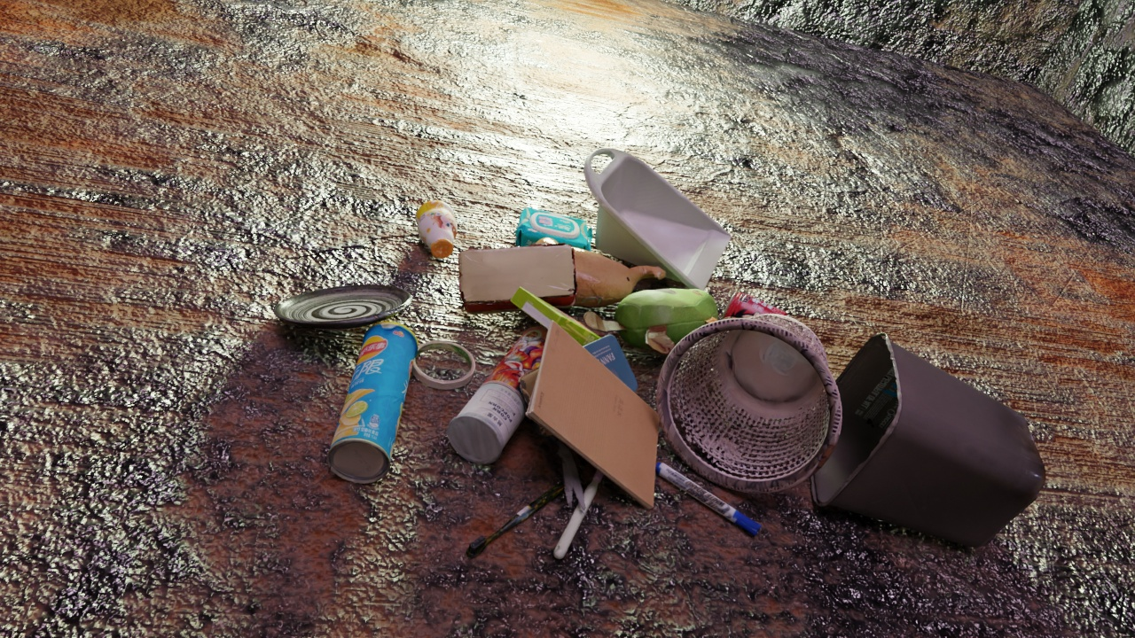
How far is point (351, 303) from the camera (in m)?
1.08
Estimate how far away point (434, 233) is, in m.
1.26
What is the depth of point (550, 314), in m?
1.12
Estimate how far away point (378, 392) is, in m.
0.93
